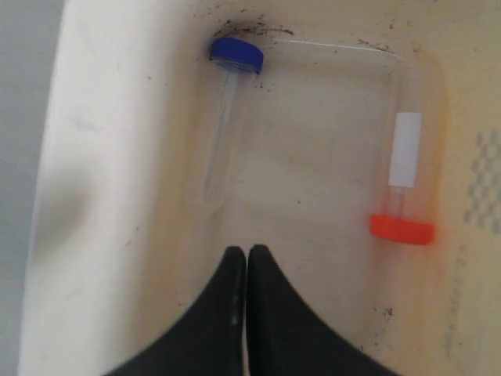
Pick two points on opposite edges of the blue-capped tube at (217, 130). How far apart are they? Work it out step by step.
True size ≈ 10.2 cm
Endpoints: (202, 193), (240, 40)
Size in the image = √((240 - 202)² + (193 - 40)²) = 158 px
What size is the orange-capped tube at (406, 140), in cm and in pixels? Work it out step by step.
True size ≈ 10.6 cm
Endpoints: (401, 242), (411, 70)
Size in the image = √((411 - 401)² + (242 - 70)²) = 172 px
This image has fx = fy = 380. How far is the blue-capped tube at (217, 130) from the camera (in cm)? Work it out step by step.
Depth = focal length × true size / size in the image = 380 × 10.2 / 158 = 24.5 cm
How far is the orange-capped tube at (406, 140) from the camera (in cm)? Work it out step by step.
Depth = focal length × true size / size in the image = 380 × 10.6 / 172 = 23.4 cm
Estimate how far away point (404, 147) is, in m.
0.233
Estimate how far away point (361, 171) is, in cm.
25.0
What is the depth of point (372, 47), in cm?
24.7
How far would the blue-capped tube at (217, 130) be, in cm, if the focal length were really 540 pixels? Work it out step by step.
Depth = focal length × true size / size in the image = 540 × 10.2 / 158 = 34.9 cm
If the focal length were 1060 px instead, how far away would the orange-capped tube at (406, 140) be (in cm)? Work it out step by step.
Depth = focal length × true size / size in the image = 1060 × 10.6 / 172 = 65.3 cm
